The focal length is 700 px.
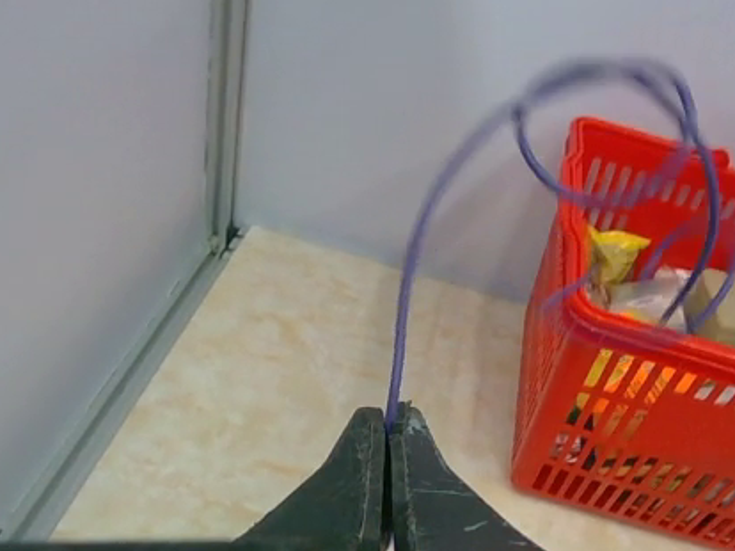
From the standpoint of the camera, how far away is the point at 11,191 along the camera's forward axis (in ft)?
1.50

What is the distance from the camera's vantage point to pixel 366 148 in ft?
2.58

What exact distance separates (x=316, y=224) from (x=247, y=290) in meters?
0.14

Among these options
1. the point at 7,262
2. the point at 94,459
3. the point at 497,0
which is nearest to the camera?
the point at 7,262

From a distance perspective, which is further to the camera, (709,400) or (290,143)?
(290,143)

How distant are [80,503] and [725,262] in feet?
2.16

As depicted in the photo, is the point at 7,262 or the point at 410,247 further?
the point at 410,247

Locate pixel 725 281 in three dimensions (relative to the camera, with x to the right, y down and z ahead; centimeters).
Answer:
(35.2, 0.6, 67.0)

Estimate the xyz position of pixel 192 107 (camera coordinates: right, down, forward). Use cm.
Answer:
(-17.6, -16.8, 71.9)

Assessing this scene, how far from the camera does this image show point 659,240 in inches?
28.49

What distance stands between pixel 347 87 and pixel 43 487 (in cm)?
48.5

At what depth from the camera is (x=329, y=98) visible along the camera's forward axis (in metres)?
0.76

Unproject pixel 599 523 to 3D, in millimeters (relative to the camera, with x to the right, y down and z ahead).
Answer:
(211, 225, 607)

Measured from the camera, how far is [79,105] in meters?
0.51

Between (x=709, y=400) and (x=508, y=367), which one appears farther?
(x=508, y=367)

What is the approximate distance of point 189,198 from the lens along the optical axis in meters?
0.77

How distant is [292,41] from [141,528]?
1.615ft

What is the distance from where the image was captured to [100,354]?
65.3 cm

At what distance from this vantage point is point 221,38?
71.7cm

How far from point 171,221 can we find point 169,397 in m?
0.20

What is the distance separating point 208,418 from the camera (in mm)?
623

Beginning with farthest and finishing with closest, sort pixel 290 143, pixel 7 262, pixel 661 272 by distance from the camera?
pixel 290 143 → pixel 661 272 → pixel 7 262

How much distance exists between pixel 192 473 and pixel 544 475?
0.991 feet
